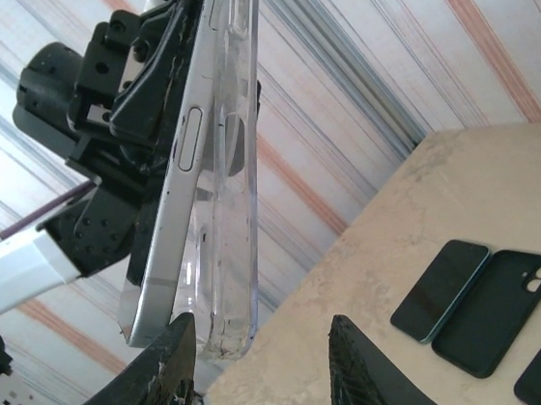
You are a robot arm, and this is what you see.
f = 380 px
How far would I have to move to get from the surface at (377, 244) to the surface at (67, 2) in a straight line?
about 0.689 m

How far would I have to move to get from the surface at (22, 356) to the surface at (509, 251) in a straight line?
about 0.822 m

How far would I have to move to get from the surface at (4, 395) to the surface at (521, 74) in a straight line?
about 0.768 m

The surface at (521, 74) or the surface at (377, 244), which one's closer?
the surface at (521, 74)

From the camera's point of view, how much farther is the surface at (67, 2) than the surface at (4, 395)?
about 0.256 m

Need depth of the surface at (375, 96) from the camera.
about 0.820 m

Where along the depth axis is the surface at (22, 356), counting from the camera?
about 0.699 m

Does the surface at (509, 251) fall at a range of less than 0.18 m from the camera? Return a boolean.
false

